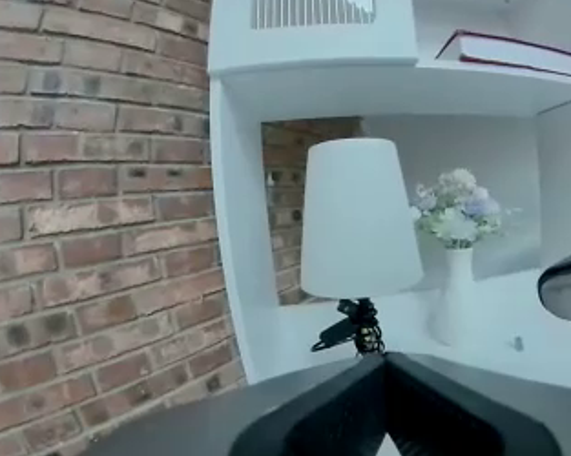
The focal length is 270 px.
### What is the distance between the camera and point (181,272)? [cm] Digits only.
60.6

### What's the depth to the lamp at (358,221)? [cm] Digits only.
27.8

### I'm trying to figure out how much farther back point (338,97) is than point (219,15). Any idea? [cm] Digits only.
11.1

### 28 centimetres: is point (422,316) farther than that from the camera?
yes

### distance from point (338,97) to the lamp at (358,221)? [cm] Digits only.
29.7

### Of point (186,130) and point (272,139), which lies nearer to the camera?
point (186,130)

